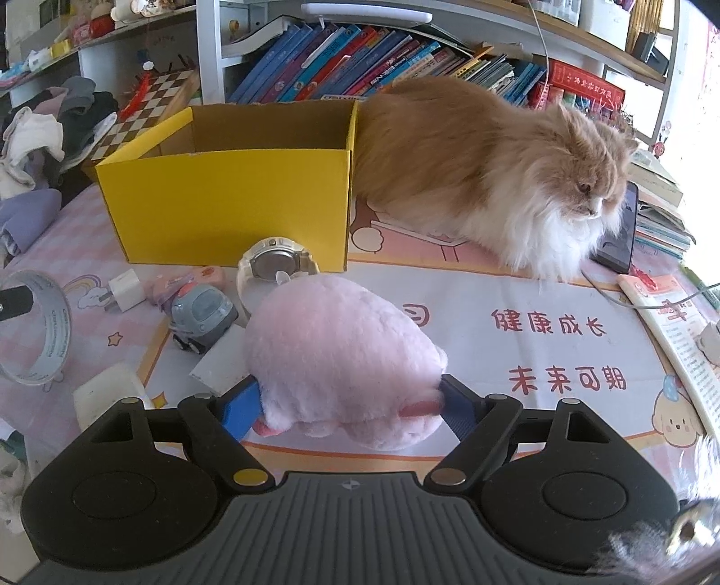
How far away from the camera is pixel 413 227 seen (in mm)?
372

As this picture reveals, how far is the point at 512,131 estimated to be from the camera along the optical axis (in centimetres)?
29.9

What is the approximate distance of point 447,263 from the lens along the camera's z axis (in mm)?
329

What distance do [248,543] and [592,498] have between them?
6.0cm

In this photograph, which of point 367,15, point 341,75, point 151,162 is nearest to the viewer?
point 151,162

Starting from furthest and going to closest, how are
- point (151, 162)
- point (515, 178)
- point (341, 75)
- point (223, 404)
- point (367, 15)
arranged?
point (341, 75), point (367, 15), point (515, 178), point (151, 162), point (223, 404)

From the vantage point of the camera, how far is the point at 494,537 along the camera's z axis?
0.040 meters

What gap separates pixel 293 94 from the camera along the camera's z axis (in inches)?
23.06

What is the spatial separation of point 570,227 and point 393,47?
0.476 meters

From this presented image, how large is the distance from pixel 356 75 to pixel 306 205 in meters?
0.462

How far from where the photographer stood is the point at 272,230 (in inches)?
11.13

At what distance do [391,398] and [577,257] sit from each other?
1.040 ft

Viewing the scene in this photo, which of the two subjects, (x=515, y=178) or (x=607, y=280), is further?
(x=607, y=280)

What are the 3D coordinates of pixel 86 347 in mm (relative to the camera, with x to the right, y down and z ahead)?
(-231, 42, 229)

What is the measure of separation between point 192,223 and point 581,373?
0.373 meters

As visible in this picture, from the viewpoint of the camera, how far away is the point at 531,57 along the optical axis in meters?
0.513

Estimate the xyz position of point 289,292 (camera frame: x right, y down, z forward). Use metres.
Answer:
(-0.024, -0.003, 0.135)

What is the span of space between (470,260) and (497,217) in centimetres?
5.5

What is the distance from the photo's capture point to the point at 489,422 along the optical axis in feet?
0.251

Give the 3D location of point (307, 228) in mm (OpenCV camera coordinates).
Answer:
(-35, -60, 282)

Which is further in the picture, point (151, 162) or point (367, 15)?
point (367, 15)

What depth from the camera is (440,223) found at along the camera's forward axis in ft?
1.191

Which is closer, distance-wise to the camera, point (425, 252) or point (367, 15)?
point (425, 252)
